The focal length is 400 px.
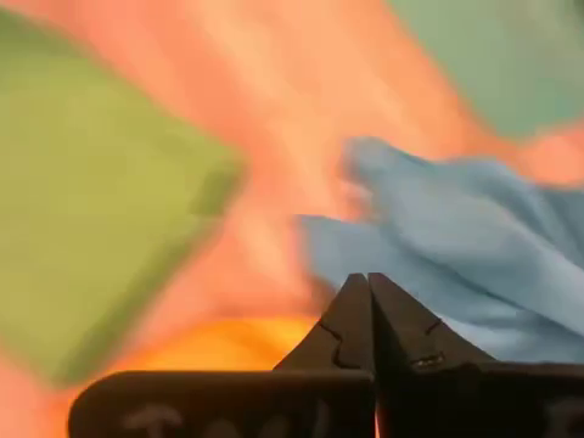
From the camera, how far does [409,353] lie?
0.208 feet

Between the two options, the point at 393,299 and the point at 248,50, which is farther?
the point at 248,50

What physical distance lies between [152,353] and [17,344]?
0.207ft

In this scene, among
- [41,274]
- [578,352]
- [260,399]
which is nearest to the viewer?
[260,399]

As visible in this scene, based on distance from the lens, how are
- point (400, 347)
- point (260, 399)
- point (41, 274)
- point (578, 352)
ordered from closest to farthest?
point (260, 399) < point (400, 347) < point (41, 274) < point (578, 352)

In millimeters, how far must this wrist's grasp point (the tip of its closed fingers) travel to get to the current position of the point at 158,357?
137

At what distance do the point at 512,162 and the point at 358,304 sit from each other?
0.249 meters

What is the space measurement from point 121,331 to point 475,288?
20.8 centimetres

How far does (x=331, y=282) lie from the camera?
23.0 centimetres

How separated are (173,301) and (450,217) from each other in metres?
0.174

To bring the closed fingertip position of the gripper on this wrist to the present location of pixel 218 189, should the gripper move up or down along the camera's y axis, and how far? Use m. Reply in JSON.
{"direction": "up", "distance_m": 0.037}

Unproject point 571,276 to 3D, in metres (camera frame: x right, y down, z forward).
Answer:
(0.187, 0.039, 0.247)

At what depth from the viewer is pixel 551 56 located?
0.995 ft

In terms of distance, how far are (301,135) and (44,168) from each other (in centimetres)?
14.4

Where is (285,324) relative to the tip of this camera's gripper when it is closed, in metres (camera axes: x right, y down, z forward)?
(-0.023, 0.038, 0.108)

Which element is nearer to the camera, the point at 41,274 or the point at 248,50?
the point at 41,274

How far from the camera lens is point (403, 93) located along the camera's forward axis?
0.895 ft

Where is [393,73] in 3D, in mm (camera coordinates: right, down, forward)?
(73, -104, 275)

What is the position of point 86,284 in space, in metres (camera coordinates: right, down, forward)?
(-0.105, 0.034, 0.211)

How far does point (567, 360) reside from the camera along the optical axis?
242 mm

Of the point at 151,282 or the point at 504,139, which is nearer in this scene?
the point at 151,282

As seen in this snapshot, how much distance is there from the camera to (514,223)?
0.248 m

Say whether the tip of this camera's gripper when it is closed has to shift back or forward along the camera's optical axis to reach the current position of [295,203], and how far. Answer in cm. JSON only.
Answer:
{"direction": "forward", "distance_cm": 13.3}

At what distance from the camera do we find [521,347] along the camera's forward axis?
24.0 centimetres

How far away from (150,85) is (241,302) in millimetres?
140

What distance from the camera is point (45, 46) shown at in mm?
238

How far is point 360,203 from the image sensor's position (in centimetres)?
24.6
